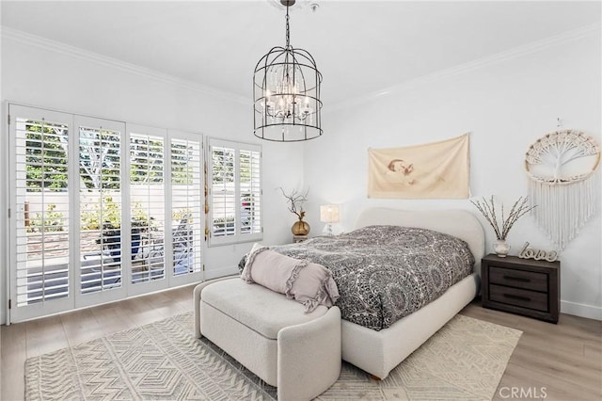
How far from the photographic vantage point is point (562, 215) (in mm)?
2891

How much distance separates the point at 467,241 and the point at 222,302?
2803 millimetres

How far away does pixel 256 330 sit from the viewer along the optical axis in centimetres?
183

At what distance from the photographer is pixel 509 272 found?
9.52 ft

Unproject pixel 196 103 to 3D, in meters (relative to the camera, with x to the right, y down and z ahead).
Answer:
(-1.46, -1.35, 4.07)

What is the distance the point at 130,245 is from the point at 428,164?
380 centimetres

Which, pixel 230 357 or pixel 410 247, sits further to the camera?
pixel 410 247

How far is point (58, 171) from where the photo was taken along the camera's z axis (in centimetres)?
292

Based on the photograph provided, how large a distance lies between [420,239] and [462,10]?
214 cm

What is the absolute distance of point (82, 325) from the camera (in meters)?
2.74

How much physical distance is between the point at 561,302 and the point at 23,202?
5.33 meters

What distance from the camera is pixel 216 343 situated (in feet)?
7.24

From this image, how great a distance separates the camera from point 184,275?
3.92m

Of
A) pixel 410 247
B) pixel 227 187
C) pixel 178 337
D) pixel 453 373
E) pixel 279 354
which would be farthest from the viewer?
pixel 227 187

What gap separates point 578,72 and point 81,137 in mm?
5038

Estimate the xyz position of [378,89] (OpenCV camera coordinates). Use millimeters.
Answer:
(1145, -1631, 4332)

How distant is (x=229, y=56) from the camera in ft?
10.7

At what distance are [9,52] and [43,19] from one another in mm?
541

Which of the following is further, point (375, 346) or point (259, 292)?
point (259, 292)

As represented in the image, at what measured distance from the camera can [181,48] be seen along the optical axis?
3.06m

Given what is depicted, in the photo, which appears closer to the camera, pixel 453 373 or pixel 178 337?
pixel 453 373

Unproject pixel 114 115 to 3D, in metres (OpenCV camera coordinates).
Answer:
(-2.13, -0.97, 3.35)

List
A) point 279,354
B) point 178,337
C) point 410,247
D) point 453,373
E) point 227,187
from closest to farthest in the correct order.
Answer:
1. point 279,354
2. point 453,373
3. point 178,337
4. point 410,247
5. point 227,187
